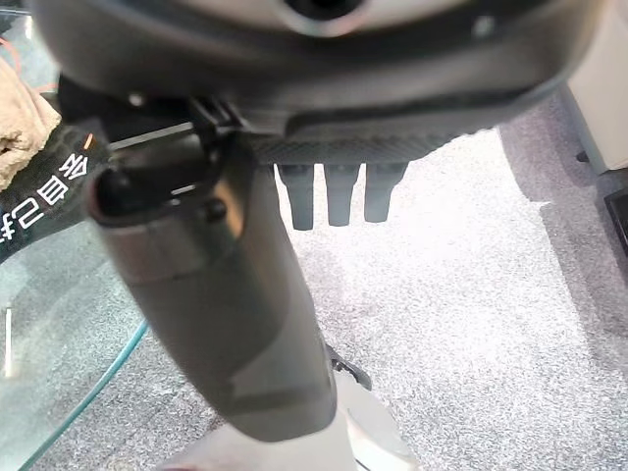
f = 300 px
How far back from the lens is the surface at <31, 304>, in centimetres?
62.0 centimetres.

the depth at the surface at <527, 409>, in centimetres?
50.0 centimetres.

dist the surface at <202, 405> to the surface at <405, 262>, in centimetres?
47.5 centimetres.

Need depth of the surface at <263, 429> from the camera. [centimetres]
8.7 centimetres.

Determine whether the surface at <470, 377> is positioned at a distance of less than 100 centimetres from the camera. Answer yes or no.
Yes.

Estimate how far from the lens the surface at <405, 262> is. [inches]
22.5 inches.

